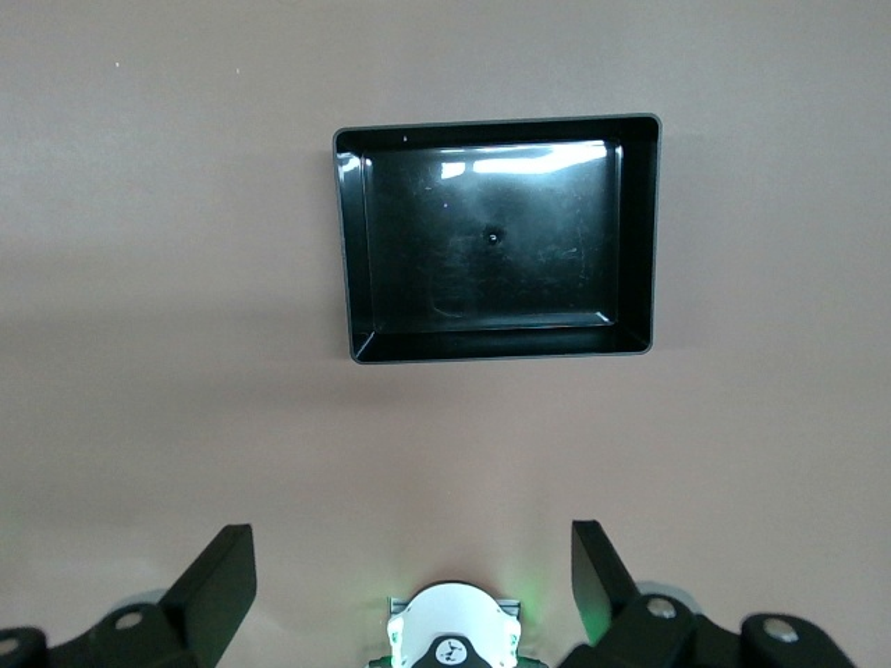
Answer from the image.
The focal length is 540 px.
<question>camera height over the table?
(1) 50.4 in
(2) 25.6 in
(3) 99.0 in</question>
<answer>2</answer>
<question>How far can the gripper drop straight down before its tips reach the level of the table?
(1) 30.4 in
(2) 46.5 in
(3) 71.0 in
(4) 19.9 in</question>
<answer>4</answer>
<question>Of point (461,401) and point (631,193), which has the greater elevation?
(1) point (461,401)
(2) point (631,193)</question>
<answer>2</answer>
